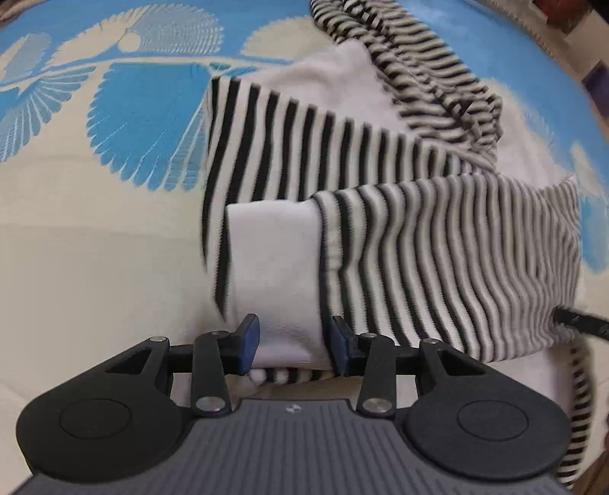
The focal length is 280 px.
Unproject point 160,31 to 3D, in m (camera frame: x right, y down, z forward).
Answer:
(-0.176, -0.279, 0.236)

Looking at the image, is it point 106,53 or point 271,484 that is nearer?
point 271,484

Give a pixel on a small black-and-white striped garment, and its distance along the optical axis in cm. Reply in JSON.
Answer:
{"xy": [305, 152], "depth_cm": 20.3}

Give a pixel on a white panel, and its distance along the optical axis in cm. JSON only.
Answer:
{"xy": [274, 266], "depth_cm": 15.4}

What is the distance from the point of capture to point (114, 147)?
0.193 meters

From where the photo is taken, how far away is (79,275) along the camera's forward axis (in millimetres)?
165

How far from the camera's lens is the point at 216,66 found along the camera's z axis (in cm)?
23.2

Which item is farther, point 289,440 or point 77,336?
point 77,336

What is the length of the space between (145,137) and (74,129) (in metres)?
0.094

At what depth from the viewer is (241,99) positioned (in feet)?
0.622

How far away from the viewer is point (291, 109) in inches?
7.96

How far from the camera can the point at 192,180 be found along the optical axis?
199 mm

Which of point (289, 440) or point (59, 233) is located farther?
point (59, 233)

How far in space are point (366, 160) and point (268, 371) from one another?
0.171m

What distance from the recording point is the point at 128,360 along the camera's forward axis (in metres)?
0.076

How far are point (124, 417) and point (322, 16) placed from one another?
413 millimetres

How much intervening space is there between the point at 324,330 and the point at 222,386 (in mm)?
94

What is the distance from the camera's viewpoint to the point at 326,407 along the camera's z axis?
0.060 meters

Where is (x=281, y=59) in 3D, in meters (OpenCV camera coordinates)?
(-0.021, -0.207, 0.248)
